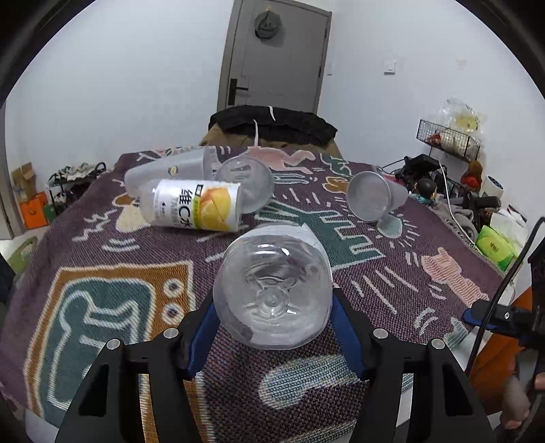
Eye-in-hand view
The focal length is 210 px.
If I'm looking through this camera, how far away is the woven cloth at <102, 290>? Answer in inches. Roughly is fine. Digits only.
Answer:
6
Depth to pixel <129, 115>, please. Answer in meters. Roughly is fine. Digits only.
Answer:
1.20
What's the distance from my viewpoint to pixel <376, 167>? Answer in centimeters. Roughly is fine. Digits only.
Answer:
64
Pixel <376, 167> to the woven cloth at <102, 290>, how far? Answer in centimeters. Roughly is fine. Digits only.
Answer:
77
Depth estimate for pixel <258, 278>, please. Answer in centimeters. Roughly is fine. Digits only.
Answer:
9
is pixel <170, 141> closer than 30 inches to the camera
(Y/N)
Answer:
N
